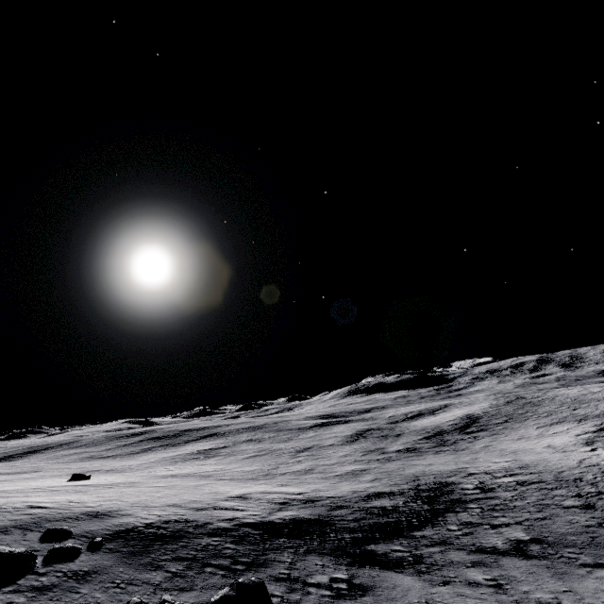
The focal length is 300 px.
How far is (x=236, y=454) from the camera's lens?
50406 mm

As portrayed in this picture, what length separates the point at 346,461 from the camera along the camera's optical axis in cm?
3619

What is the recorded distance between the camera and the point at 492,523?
706 inches

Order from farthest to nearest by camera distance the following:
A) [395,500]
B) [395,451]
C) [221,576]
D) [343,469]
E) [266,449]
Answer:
1. [266,449]
2. [395,451]
3. [343,469]
4. [395,500]
5. [221,576]

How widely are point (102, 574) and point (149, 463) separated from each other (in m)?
45.6

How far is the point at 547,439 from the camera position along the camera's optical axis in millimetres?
36375

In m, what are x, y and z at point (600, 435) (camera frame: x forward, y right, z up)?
(34.31, 33.94, -15.17)

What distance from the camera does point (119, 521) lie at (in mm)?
15602

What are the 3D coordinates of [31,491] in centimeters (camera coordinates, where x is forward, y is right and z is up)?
(2311, -2069, -1448)

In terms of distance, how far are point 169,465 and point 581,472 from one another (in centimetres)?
4855

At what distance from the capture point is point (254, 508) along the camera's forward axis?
19969 millimetres

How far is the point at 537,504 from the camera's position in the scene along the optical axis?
20.0 meters

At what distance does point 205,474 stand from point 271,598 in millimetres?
27149

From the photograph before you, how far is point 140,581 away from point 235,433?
237 ft

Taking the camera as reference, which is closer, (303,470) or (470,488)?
(470,488)

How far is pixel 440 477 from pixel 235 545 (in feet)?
67.1

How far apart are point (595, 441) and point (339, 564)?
35666 mm

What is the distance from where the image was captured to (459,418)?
2208 inches

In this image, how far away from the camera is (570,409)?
4788 centimetres

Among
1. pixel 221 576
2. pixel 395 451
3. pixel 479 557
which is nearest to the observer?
pixel 221 576

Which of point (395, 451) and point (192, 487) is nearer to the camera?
point (192, 487)

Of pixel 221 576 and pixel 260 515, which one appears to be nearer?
pixel 221 576

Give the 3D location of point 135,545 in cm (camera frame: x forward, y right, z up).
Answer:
(1335, -736, -1074)
